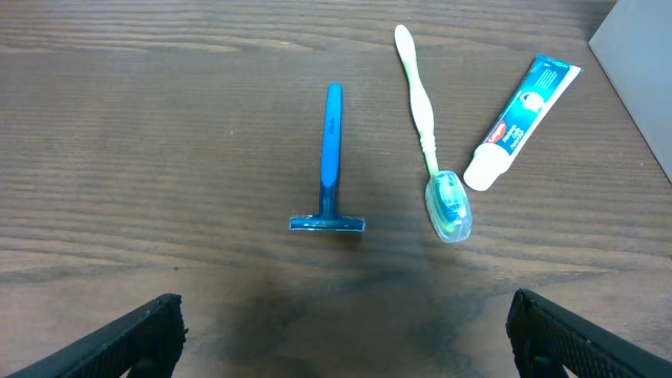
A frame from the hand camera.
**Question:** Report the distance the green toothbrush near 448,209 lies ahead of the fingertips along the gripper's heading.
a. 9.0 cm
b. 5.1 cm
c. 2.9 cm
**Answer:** a

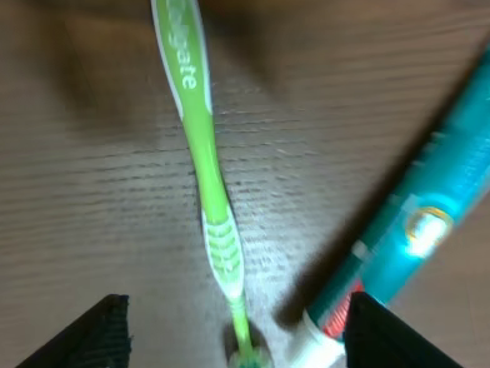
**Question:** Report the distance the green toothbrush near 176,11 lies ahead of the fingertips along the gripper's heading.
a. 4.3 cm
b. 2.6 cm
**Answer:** a

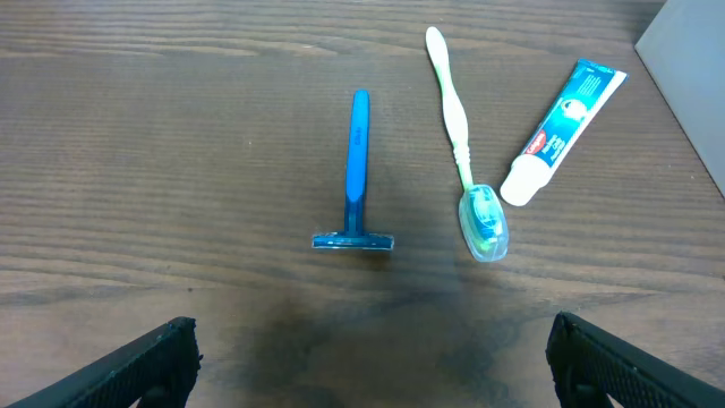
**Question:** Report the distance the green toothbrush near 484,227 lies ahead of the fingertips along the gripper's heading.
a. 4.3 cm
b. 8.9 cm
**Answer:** b

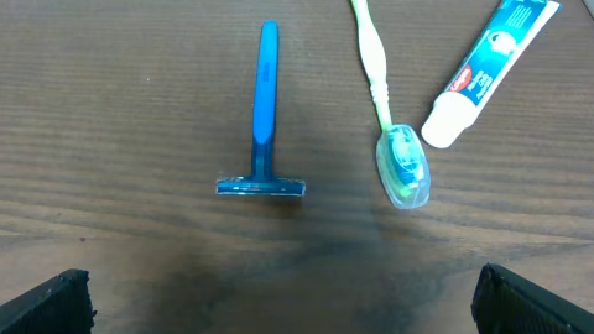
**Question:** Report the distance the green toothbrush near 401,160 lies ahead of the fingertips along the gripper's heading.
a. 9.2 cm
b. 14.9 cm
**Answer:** a

